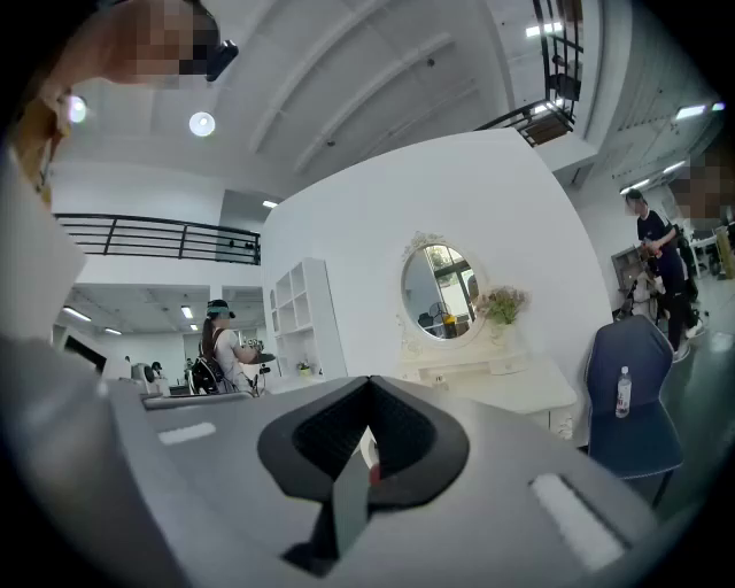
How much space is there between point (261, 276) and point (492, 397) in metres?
3.71

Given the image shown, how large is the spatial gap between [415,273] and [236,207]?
539.8 centimetres

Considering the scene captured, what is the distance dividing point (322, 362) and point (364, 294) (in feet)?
2.17

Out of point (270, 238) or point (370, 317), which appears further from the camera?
point (270, 238)

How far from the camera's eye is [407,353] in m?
1.07

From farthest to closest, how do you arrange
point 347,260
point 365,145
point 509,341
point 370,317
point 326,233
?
point 365,145, point 326,233, point 347,260, point 370,317, point 509,341

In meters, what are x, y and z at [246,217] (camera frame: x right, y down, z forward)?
(-3.506, -2.137, 4.128)

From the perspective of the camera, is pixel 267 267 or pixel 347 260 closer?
pixel 347 260

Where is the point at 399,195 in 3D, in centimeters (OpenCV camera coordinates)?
(21.4, -68.8, 113.3)

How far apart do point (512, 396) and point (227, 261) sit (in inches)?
171.75

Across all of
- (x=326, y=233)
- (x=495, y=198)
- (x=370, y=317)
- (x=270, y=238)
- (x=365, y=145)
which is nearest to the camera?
(x=495, y=198)

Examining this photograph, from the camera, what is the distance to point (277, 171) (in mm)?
3973

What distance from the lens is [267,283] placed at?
110.33 inches

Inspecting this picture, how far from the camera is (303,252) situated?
1.98 metres

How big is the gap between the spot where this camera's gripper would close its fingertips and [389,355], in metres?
1.14

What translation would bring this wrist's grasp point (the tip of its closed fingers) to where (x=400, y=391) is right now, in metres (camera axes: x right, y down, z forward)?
(0.024, 0.000, -0.021)

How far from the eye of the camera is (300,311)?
1587 millimetres

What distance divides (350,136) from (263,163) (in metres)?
2.48

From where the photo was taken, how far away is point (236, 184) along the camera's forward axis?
323.9 centimetres

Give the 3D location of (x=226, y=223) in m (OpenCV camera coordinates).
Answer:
(-3.817, -1.852, 3.706)

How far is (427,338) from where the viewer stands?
38.99 inches

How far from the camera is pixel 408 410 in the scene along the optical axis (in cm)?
7.1

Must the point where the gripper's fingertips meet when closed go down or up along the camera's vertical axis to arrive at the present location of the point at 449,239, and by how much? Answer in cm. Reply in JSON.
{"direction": "up", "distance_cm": 35.4}

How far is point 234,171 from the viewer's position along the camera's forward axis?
3.18m

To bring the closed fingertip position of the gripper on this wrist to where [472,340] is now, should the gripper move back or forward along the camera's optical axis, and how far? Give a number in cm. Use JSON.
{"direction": "forward", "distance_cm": 71.7}

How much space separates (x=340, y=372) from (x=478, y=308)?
122.0cm

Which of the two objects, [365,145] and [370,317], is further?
[365,145]
